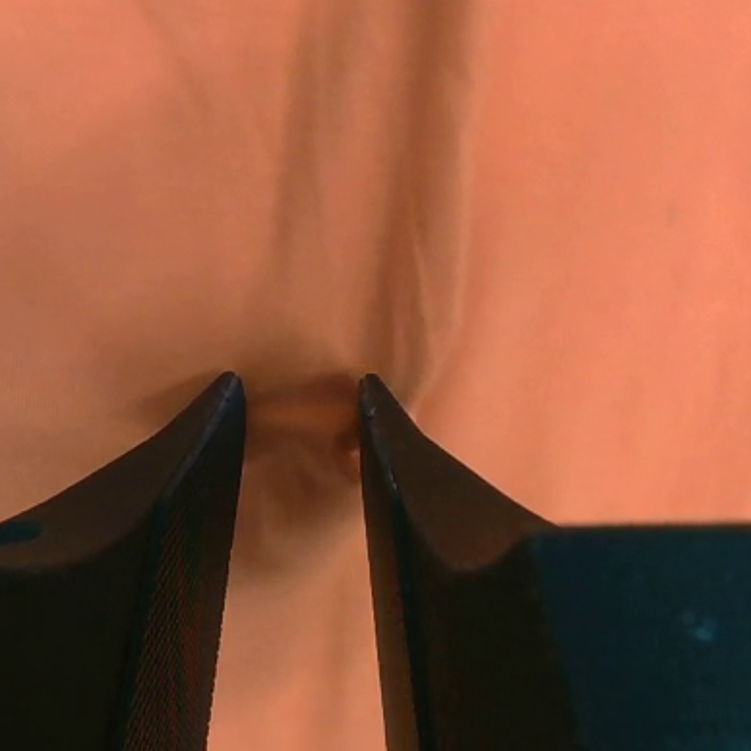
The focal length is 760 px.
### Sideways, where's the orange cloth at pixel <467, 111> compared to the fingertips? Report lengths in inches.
1.3 to the right

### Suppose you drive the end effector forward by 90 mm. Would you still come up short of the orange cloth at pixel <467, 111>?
nope

